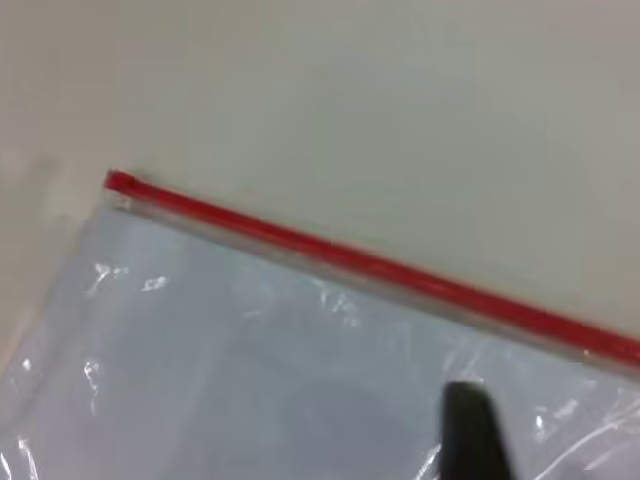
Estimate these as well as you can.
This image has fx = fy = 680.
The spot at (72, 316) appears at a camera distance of 0.329 m.
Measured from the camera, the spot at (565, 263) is 0.249 m away.
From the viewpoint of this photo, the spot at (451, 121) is 0.292 m away.
